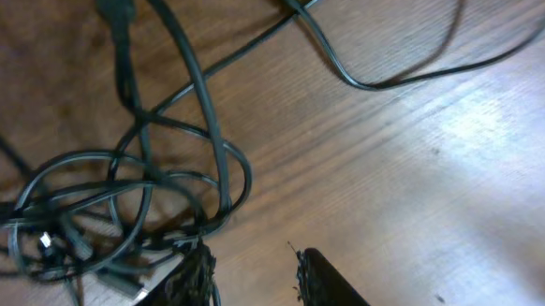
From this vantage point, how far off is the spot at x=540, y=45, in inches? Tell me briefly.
From the viewpoint of this photo, the spot at x=540, y=45 is 7.3 in away.

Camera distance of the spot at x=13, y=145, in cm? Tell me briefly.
The spot at x=13, y=145 has a depth from the camera of 14.0 cm.

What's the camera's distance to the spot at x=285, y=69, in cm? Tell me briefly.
From where the picture was taken, the spot at x=285, y=69 is about 15.6 cm away.

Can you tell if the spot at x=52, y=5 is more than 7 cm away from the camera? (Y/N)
Y

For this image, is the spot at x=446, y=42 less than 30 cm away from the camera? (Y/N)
Y

